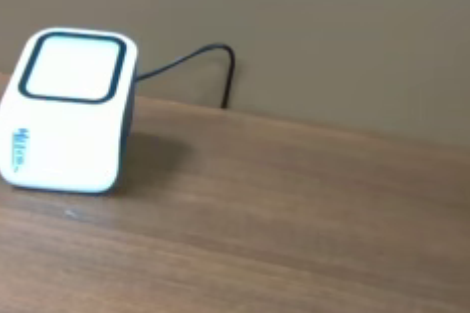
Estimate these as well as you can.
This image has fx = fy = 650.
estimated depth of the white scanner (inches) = 18.3
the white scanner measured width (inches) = 3.7
